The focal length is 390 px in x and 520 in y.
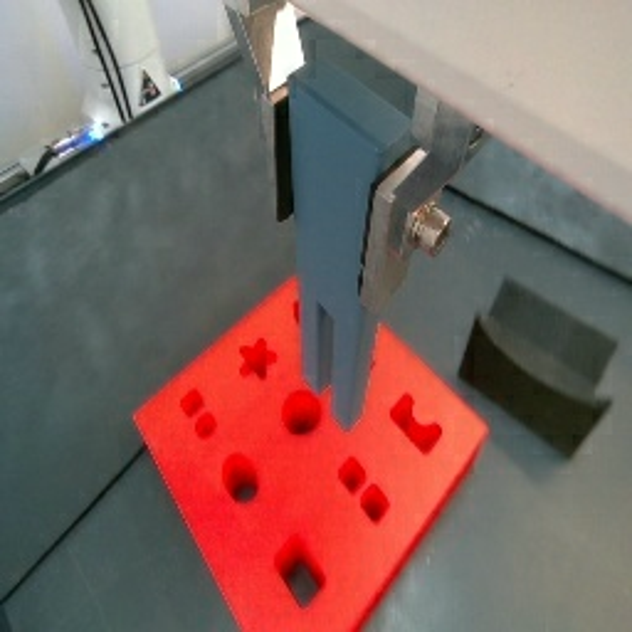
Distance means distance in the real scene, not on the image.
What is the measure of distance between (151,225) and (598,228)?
1.785 ft

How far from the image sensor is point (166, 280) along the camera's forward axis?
16.30 inches

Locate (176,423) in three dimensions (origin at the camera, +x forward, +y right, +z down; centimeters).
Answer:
(35.5, -12.1, 7.2)

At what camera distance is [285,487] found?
0.319 meters

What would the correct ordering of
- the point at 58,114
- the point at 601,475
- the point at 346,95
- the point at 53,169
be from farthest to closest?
the point at 58,114 → the point at 53,169 → the point at 601,475 → the point at 346,95

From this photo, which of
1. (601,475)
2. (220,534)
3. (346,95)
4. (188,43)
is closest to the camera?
(346,95)

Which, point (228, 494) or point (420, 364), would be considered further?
point (420, 364)

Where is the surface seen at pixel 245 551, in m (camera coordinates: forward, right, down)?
(0.295, -0.048, 0.134)

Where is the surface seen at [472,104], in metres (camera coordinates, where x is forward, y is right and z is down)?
(0.068, 0.029, -0.028)

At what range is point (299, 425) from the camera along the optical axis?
15.31 inches

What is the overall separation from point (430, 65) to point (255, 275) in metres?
0.408

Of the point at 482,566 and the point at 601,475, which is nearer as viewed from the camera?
the point at 482,566

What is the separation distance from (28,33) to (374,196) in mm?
854

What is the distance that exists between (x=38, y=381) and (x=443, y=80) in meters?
0.398

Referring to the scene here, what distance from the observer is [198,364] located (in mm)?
387

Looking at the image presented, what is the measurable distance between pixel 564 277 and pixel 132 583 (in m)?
0.550

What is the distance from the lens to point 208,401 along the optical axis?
0.365 m

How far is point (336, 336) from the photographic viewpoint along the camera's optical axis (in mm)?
174

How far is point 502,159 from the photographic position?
54.9 centimetres

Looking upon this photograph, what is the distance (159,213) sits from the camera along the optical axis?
413 mm

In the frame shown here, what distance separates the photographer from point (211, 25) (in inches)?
38.51

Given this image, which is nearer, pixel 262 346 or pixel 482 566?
pixel 482 566

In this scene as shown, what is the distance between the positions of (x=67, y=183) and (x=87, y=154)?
0.105 feet
